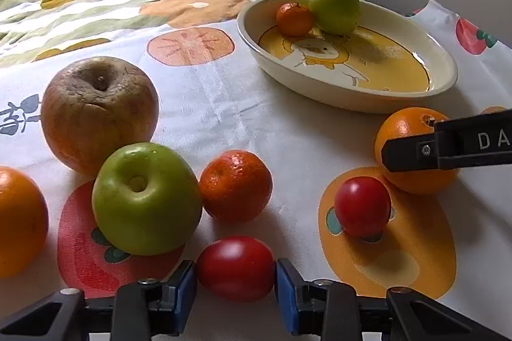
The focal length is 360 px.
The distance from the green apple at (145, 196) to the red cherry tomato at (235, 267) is 48 millimetres.
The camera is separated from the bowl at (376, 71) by 289 millimetres.
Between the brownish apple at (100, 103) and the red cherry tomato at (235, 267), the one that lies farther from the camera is the brownish apple.
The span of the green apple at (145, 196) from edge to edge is 49 millimetres.
